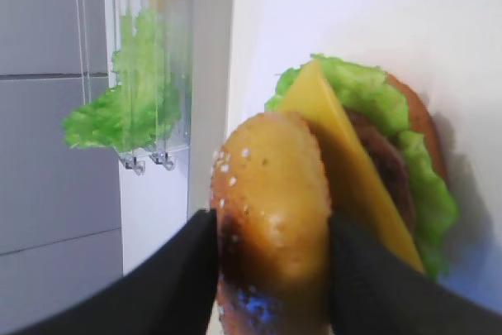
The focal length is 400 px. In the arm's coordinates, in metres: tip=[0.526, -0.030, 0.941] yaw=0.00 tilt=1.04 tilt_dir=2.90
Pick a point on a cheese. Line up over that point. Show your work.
Cheese: pixel (358, 192)
Spot straight below the gripper: (268, 252)
Error right in the image ≈ 0.004 m
Error up in the image ≈ 0.015 m
Image right, in the arm's axes = (cos(yaw), sin(yaw)) = (cos(0.00), sin(0.00)) = (1.000, 0.000)
Image up, in the arm's axes = (-sin(yaw), cos(yaw)) = (0.000, 1.000)
Move = error right × image right + error up × image up = 0.004 × (1.000, 0.000) + 0.015 × (0.000, 1.000) = (0.004, 0.015) m
New position = tip + move = (0.526, -0.030) + (0.004, 0.015) = (0.530, -0.015) m
Distance to move = √(0.004² + 0.015²) = 0.016 m
Lined up before the move (within 0.02 m)? 0.016 < 0.02, so yes
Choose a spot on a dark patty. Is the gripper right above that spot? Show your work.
Dark patty: pixel (390, 163)
Spot straight below the gripper: (268, 252)
Error right in the image ≈ 0.005 m
Error up in the image ≈ 0.023 m
Image right, in the arm's axes = (cos(yaw), sin(yaw)) = (cos(0.00), sin(0.00)) = (1.000, 0.000)
Image up, in the arm's axes = (-sin(yaw), cos(yaw)) = (0.000, 1.000)
Move = error right × image right + error up × image up = 0.005 × (1.000, 0.000) + 0.023 × (0.000, 1.000) = (0.005, 0.023) m
New position = tip + move = (0.526, -0.030) + (0.005, 0.023) = (0.531, -0.007) m
Distance to move = √(0.005² + 0.023²) = 0.024 m
Lined up (within 0.02 m)? 0.024 ≥ 0.02, so no
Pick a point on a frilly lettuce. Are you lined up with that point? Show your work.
Frilly lettuce: pixel (360, 87)
Spot straight below the gripper: (268, 252)
Error right in the image ≈ -0.019 m (measured parallel to the ground, though from here the point appears right of the landing spot)
Error up in the image ≈ 0.049 m
Image right, in the arm's axes = (cos(yaw), sin(yaw)) = (cos(0.00), sin(0.00)) = (1.000, 0.000)
Image up, in the arm's axes = (-sin(yaw), cos(yaw)) = (0.000, 1.000)
Move = error right × image right + error up × image up = -0.019 × (1.000, 0.000) + 0.049 × (0.000, 1.000) = (-0.019, 0.049) m
New position = tip + move = (0.526, -0.030) + (-0.019, 0.049) = (0.507, 0.019) m
Distance to move = √((-0.019)² + 0.049²) = 0.053 m
Lined up (within 0.02 m)? 0.053 ≥ 0.02, so no
